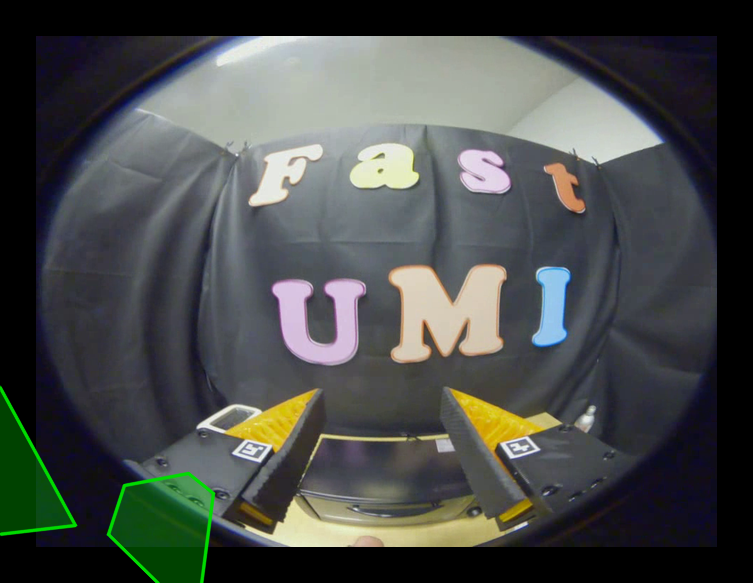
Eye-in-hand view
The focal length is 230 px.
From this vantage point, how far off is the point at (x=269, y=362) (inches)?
Around 27.7 inches.
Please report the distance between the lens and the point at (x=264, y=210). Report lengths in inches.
Depth: 29.4 inches.
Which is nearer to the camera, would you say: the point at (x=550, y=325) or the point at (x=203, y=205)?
The point at (x=550, y=325), by the look of it.
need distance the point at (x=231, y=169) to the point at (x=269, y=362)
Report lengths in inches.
Somewhere around 40.2 inches.
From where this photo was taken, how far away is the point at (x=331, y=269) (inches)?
27.4 inches or so.
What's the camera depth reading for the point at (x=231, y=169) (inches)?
Approximately 31.7 inches.
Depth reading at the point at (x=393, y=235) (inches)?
The camera is 26.9 inches from the point at (x=393, y=235).
